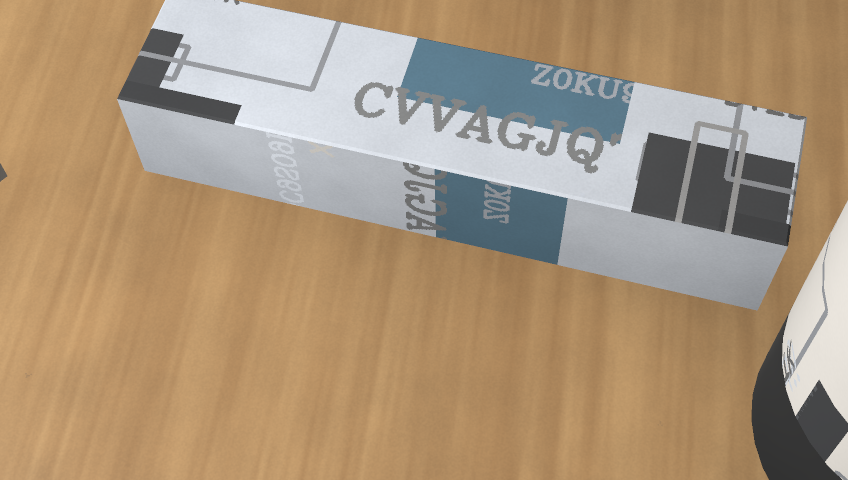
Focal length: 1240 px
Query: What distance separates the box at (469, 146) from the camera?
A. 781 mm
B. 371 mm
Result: B.
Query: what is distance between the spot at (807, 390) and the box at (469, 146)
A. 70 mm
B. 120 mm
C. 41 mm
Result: B.
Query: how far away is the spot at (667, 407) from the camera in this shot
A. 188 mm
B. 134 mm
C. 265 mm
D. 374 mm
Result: D.
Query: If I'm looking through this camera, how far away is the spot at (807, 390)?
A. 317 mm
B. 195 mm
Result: A.
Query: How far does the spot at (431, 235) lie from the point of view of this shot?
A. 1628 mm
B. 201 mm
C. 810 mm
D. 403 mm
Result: D.
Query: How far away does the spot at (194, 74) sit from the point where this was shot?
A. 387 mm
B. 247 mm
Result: A.
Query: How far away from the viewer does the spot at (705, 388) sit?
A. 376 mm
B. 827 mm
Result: A.
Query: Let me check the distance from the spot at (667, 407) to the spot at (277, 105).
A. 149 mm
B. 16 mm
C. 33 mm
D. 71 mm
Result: A.
